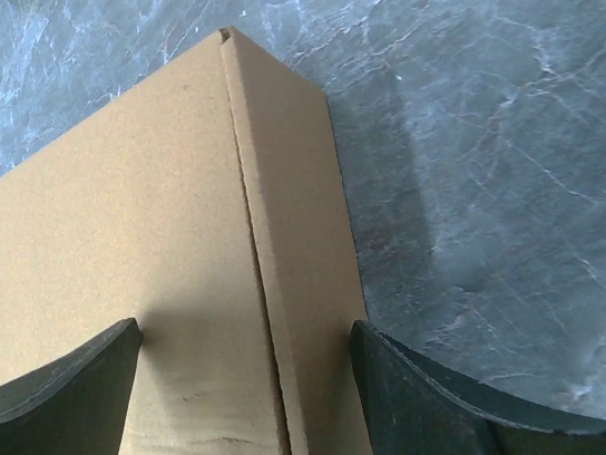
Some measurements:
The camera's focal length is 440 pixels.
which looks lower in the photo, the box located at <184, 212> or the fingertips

The fingertips

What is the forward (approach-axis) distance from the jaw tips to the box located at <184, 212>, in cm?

2.1 centimeters

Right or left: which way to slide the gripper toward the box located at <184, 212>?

Left

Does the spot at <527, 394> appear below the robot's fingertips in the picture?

Yes

